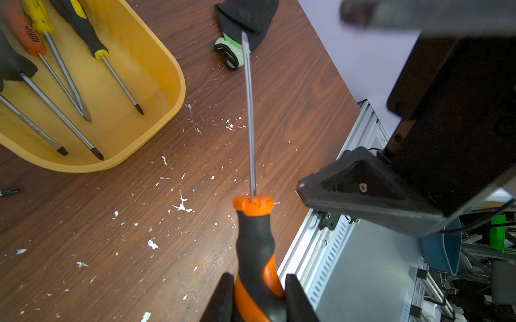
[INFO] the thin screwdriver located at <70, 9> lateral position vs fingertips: 20.9 centimetres to the left
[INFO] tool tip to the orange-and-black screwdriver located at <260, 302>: 2.8 centimetres
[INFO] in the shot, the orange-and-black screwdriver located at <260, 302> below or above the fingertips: below
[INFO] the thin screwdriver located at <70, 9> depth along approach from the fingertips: 19.7 centimetres
